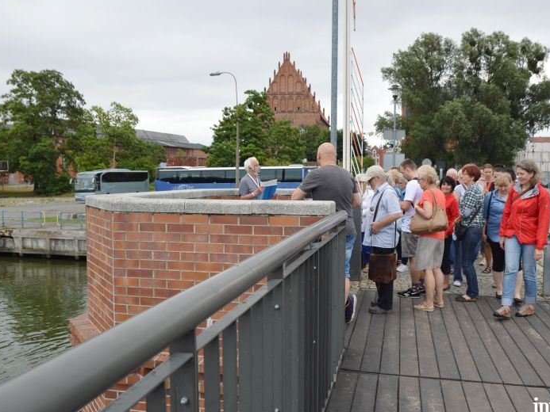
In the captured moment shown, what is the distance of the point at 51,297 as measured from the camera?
19826mm

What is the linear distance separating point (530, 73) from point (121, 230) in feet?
122

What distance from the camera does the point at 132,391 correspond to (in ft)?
3.01

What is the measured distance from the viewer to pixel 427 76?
36.6 metres

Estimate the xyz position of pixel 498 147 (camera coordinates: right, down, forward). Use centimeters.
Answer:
(1564, -409, 3423)

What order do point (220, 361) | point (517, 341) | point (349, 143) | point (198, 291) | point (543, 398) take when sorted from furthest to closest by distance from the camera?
point (349, 143) > point (517, 341) > point (543, 398) > point (220, 361) > point (198, 291)

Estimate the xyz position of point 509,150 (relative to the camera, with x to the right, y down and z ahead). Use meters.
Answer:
(16.38, -3.91, 34.10)

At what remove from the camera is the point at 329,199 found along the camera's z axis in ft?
15.3

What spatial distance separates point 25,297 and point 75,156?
43500 millimetres

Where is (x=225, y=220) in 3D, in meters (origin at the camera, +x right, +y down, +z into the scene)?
(-0.42, 0.13, 4.28)

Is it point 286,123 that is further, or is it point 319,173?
point 286,123

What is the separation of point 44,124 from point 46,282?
42105 mm

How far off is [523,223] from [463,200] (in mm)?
1275

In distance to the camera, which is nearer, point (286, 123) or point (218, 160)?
point (218, 160)

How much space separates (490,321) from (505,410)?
209 cm

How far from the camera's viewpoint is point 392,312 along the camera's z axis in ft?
18.2

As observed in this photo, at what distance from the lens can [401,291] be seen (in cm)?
674

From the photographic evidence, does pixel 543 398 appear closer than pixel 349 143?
Yes

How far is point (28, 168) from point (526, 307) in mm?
59617

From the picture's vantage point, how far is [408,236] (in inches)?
281

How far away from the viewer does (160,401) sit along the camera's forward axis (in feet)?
3.25

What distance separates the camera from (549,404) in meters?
3.26

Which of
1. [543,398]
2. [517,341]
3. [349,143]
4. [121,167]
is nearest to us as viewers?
[543,398]
